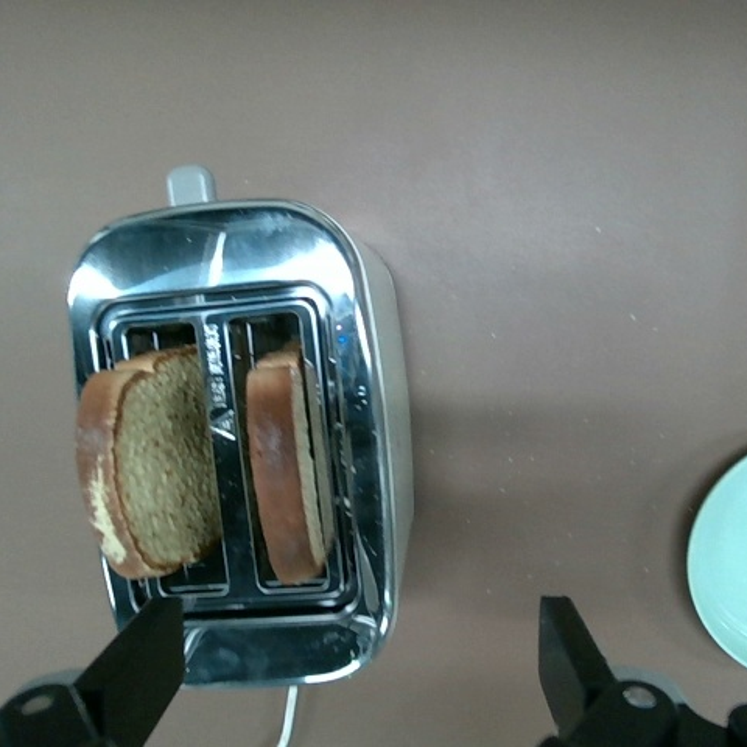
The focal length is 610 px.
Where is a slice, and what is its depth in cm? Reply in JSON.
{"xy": [142, 428], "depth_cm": 27.1}
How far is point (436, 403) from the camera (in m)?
0.473
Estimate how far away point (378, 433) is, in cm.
29.4
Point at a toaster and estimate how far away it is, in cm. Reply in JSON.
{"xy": [243, 279], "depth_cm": 28.4}
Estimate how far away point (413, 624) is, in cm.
49.5
